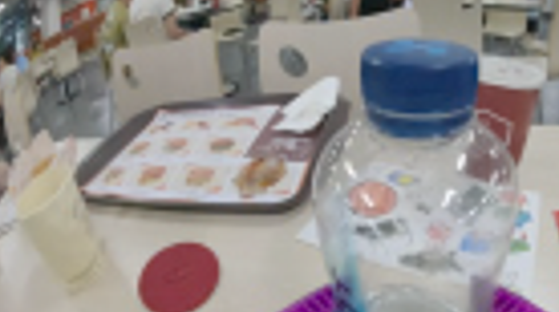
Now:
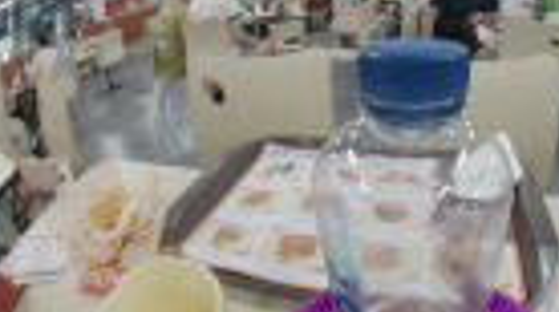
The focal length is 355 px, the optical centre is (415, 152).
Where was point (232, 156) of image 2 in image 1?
[128, 121]
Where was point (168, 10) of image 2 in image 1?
[113, 14]
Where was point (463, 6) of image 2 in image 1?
out of view
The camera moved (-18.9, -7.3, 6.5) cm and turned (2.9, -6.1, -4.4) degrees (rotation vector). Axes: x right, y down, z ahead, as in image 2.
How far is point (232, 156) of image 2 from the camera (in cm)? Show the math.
In image 1: (128, 121)
Lens distortion: too large to triangulate
Estimated depth ≈ 47.0 cm
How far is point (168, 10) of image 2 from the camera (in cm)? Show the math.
In image 1: (113, 14)
Lens distortion: too large to triangulate
Estimated depth ≈ 190.4 cm
